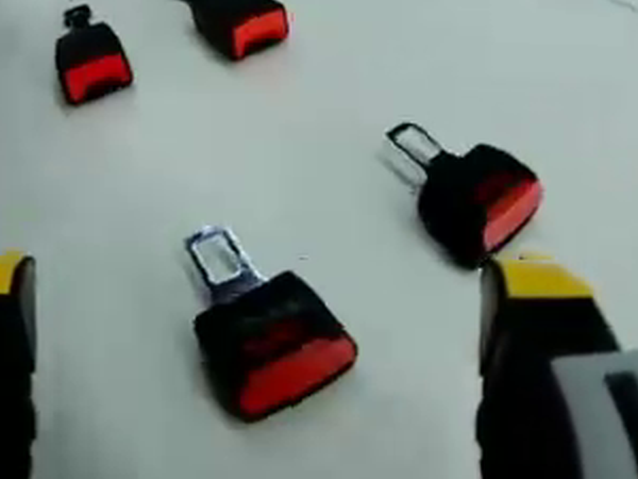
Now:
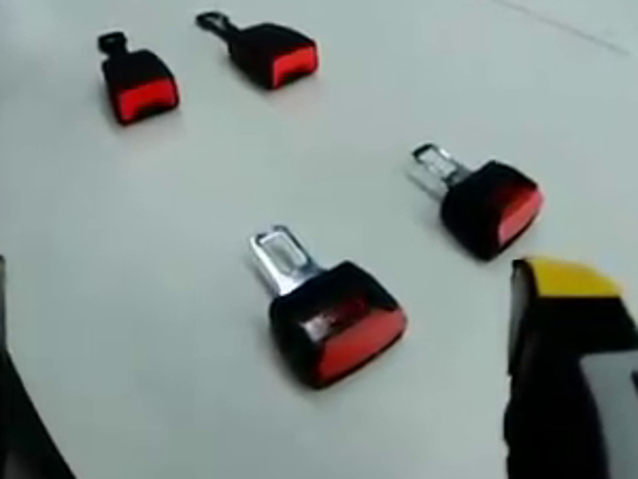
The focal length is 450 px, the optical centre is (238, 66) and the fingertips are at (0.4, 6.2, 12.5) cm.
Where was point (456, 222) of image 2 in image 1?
[435, 220]
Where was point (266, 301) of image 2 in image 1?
[194, 316]
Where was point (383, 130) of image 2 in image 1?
[360, 104]
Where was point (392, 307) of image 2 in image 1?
[338, 333]
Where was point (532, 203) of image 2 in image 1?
[528, 198]
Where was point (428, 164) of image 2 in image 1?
[406, 148]
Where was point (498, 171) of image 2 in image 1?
[489, 157]
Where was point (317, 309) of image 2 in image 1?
[250, 331]
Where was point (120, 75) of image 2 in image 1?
[71, 52]
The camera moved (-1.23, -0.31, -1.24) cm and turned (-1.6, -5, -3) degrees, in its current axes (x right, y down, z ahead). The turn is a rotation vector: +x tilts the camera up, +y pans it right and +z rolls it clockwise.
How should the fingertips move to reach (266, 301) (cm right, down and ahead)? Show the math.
Same point in image 1: (194, 316)
Lens distortion: too large to triangulate
Depth ≈ 20.1 cm
Right of the camera ≈ 1.4 cm
Down from the camera ≈ 11.6 cm
From the fingertips = (right, down, depth) - fingertips = (1.4, 11.6, 20.1) - (0.4, 6.2, 12.5) = (1.0, 5.4, 7.6) cm
Between the fingers? no
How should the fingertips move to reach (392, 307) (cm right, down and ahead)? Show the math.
Same point in image 1: (338, 333)
Lens distortion: too large to triangulate
Depth ≈ 16.7 cm
Right of the camera ≈ 6.7 cm
Down from the camera ≈ 10.5 cm
From the fingertips = (right, down, depth) - fingertips = (6.7, 10.5, 16.7) - (0.4, 6.2, 12.5) = (6.3, 4.3, 4.2) cm
Between the fingers? no
